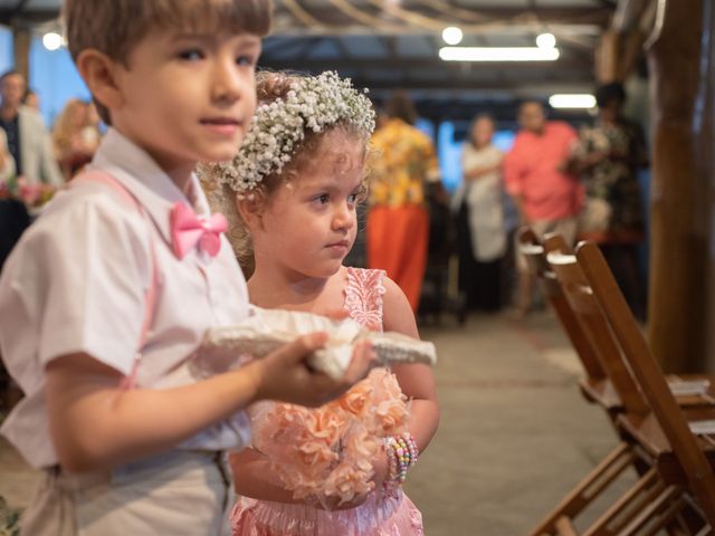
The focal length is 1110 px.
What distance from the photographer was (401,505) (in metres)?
2.09

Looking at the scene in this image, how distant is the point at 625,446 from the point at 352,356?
100 inches

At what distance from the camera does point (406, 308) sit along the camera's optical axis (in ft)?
7.02

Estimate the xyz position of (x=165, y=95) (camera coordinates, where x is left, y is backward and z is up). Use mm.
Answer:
(205, -1188, 184)

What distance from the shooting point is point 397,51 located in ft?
63.4

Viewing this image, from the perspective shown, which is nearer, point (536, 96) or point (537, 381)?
point (537, 381)

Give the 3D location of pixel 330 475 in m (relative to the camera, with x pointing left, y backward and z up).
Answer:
(0.04, -1.72, -0.32)

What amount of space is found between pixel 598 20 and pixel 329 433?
1367 centimetres

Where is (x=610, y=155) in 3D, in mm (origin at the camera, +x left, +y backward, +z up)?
(-2240, -9836, 994)

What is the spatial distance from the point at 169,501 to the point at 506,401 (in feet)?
17.5

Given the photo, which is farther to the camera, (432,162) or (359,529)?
(432,162)

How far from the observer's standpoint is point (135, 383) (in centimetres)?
119

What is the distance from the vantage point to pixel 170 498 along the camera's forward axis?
1238mm

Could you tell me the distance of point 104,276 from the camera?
3.71ft

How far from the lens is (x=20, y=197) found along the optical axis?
246 inches

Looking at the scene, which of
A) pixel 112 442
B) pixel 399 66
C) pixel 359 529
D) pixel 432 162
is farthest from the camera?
pixel 399 66

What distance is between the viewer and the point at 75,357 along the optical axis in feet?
3.66

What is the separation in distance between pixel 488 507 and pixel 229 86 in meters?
3.30

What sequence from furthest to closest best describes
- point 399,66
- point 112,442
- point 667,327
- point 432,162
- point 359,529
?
point 399,66
point 432,162
point 667,327
point 359,529
point 112,442

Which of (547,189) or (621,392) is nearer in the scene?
(621,392)

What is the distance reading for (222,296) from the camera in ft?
4.25

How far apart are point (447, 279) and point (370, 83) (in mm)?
11297

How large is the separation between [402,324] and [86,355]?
1070 mm
